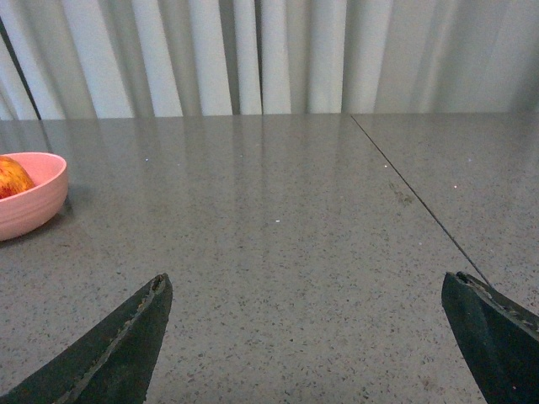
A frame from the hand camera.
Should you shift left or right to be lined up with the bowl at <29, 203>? Left
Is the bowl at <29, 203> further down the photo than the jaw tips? No
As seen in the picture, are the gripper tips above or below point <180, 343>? Above
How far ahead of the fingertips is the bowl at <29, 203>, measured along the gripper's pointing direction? Approximately 18.4 centimeters
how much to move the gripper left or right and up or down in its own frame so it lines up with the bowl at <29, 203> Left by 22.5 centimeters, down by 7.8 centimeters
